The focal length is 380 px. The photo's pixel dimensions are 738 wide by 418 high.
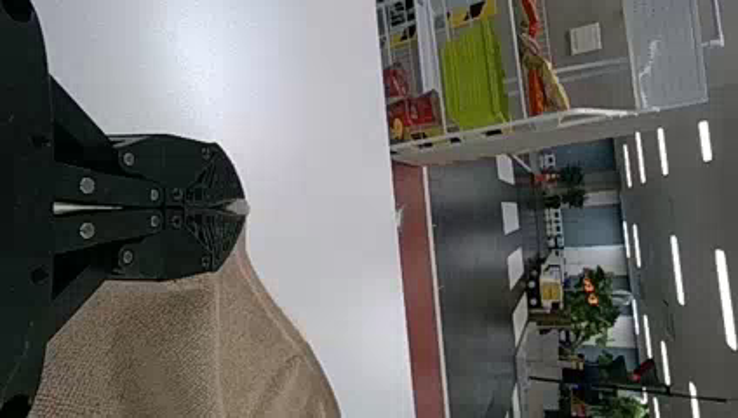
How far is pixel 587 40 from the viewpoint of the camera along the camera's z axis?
174.1 cm

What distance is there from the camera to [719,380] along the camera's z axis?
213.68 inches

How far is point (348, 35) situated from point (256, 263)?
1.020 ft

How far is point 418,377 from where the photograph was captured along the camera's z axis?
262.0cm

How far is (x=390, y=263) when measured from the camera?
0.502 m

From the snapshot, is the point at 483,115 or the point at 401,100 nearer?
the point at 483,115

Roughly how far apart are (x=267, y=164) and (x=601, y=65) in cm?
173.3

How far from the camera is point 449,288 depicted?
3.421m

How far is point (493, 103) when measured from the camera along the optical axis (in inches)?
51.34

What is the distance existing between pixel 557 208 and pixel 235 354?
12.638 meters

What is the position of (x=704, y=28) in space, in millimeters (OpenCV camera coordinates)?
(1270, -678, 1419)

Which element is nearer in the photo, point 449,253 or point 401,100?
point 401,100

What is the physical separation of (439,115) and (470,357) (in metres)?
3.016

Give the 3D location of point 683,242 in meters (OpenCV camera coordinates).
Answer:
(5.350, 0.606, 6.356)

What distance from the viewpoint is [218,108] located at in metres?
0.274

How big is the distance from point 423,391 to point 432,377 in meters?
0.175

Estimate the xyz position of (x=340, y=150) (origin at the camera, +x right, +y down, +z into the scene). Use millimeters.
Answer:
(-32, -63, 418)

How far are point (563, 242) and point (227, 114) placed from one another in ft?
41.590

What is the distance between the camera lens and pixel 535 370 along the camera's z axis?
272.50 inches

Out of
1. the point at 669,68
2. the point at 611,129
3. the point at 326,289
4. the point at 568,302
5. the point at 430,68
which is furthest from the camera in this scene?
the point at 568,302

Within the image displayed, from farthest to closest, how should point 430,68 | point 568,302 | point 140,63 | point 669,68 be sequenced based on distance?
point 568,302 > point 430,68 > point 669,68 > point 140,63

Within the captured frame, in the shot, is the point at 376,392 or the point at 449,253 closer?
the point at 376,392

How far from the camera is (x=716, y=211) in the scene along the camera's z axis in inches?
191.74
